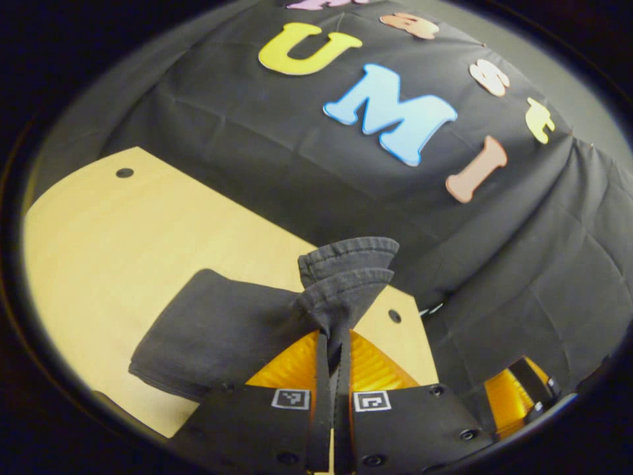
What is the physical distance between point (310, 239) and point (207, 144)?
0.625m

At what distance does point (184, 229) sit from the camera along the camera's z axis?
1.292 ft

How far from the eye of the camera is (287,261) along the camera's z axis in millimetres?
514

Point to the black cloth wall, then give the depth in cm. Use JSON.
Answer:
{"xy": [279, 165], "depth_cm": 69.2}

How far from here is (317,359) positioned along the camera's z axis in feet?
0.309

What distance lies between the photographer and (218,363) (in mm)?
218

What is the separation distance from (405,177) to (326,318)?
2.178ft

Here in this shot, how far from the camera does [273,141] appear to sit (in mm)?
647

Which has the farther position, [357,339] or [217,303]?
[217,303]

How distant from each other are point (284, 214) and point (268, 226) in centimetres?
22.2

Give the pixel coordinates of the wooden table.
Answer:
(108, 224)

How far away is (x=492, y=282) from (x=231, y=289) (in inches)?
39.55

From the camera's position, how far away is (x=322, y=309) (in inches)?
5.19

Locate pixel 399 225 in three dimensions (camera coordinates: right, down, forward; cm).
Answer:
(31.1, -5.3, 74.4)

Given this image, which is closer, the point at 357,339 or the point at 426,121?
the point at 357,339

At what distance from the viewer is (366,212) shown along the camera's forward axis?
738 mm

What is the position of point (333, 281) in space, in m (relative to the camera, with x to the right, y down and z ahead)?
(0.010, 0.031, 0.129)

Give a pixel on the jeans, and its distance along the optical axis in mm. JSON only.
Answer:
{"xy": [220, 336], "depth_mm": 256}

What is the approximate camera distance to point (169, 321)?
9.30 inches

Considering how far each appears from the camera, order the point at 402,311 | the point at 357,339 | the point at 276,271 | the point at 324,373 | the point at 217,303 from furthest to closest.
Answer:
the point at 402,311 → the point at 276,271 → the point at 217,303 → the point at 357,339 → the point at 324,373
